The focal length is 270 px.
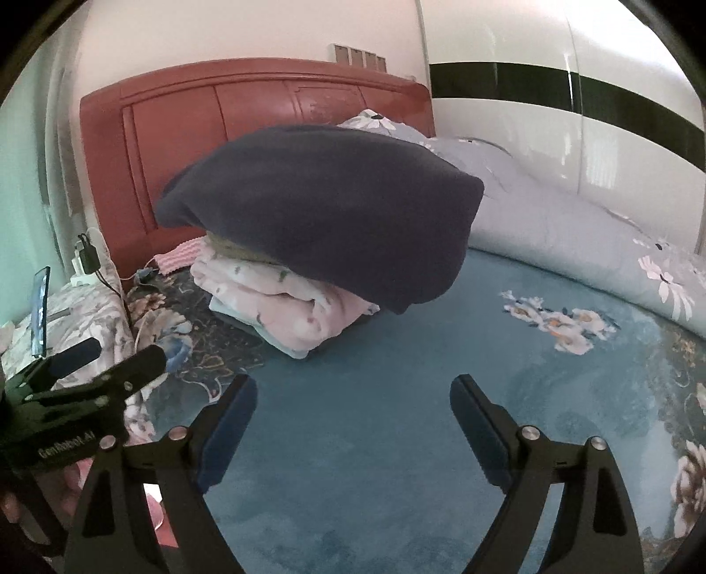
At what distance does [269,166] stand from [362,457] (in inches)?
11.77

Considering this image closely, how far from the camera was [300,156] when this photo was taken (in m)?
0.242

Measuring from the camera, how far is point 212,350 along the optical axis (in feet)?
1.148

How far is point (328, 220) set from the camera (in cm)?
20.6

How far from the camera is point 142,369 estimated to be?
0.350ft

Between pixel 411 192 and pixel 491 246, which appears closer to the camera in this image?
pixel 411 192

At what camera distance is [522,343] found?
31.7 cm

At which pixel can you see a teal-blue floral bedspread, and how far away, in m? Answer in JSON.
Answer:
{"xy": [375, 441], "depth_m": 0.231}

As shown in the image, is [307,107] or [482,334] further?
[307,107]

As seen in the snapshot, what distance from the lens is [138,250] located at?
0.537 metres

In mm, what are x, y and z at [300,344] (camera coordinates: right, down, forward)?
(-52, 45, 277)

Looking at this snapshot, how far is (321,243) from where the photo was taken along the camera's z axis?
21.2 cm

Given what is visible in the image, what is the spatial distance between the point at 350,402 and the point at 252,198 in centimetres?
22.8

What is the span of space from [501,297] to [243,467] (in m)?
0.445

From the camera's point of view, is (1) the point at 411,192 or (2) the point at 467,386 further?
(1) the point at 411,192

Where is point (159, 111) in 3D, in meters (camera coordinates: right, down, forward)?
(-0.512, -0.506, 0.447)

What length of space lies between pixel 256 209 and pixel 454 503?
31.6cm

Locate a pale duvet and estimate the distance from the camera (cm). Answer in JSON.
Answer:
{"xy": [573, 230], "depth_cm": 51.5}

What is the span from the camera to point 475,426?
8.4 cm
